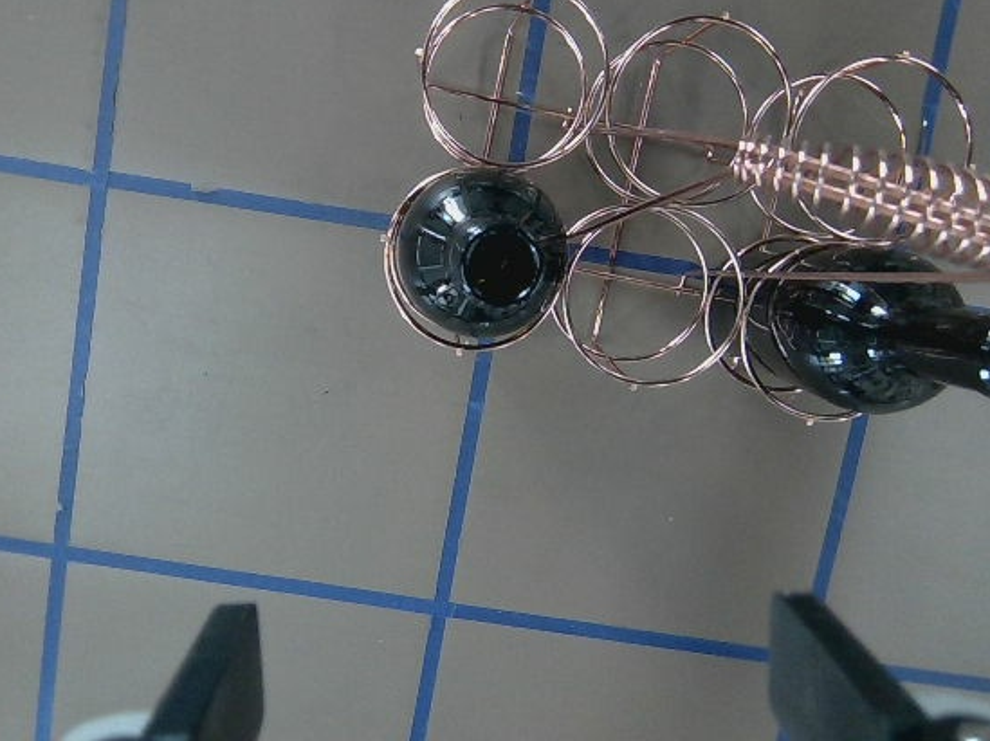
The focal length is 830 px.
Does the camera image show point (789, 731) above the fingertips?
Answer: no
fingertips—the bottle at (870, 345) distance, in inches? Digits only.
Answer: 9.4
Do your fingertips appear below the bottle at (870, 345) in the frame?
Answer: yes
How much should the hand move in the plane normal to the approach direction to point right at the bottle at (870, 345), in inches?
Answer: 6.2 right, 1.1 up
